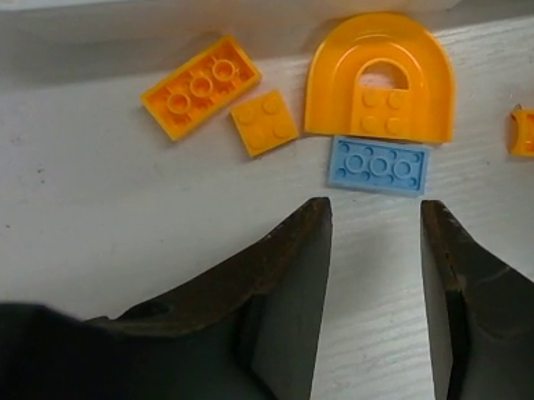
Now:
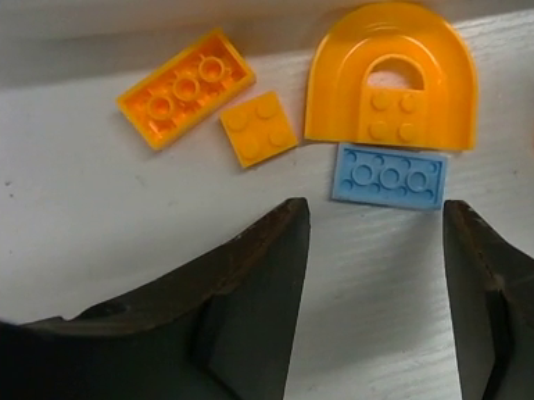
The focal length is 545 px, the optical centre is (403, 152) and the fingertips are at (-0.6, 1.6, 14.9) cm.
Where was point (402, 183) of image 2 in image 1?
[389, 171]
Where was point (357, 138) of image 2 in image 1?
[350, 131]
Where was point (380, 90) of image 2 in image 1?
[370, 90]
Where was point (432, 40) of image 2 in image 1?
[414, 47]
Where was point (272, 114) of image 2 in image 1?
[276, 110]
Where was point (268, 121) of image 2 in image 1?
[273, 116]
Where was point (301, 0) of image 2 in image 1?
[301, 11]
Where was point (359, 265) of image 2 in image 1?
[352, 245]
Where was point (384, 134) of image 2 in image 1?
[374, 127]
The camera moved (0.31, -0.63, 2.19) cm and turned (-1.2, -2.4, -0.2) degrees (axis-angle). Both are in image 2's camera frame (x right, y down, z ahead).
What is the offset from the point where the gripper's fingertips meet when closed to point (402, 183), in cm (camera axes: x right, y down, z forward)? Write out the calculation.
In image 1: (389, 171)
Lens distortion: small
Corrected for the turn = (389, 171) rotated by (1.2, 2.4, 0.2) degrees = (412, 160)
Shift in y = 160 - 183 = -23 px
Pixels from centre = 160 - 152 = 8 px
Depth = (focal length × move down - pixels from centre × move ahead) / shift = (545 × (-0.63) - 8 × 2.19) / (-23) = (-343.35 - 17.52) / (-23) = -360.87 / (-23) = 15.7 cm
Right of the camera = (x - centre x) × depth / focal length = (402 - 403) × 15.7 / 545 = 0.0 cm
Down from the camera = (y - centre y) × depth / focal length = (183 - 152) × 15.7 / 545 = 0.9 cm
Offset = (right, down, depth) - fingertips = (0.0, 0.9, 15.7) - (-0.6, 1.6, 14.9) = (0.6, -0.7, 0.8) cm
Between the fingers? maybe
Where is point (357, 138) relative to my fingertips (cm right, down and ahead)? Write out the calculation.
In image 1: (350, 131)
Lens distortion: small
Corrected for the turn = (350, 131) rotated by (1.2, 2.4, 0.2) degrees = (373, 119)
Shift in y = 119 - 138 = -19 px
Pixels from centre = 119 - 152 = -33 px
Depth = (focal length × move down - pixels from centre × move ahead) / shift = (545 × (-0.63) - (-33) × 2.19) / (-19) = (-343.35 - (-72.27)) / (-19) = -271.08 / (-19) = 14.3 cm
Right of the camera = (x - centre x) × depth / focal length = (357 - 403) × 14.3 / 545 = -1.2 cm
Down from the camera = (y - centre y) × depth / focal length = (138 - 152) × 14.3 / 545 = -0.4 cm
Offset = (right, down, depth) - fingertips = (-1.2, -0.4, 14.3) - (-0.6, 1.6, 14.9) = (-0.6, -2.0, -0.6) cm
Between the fingers? maybe
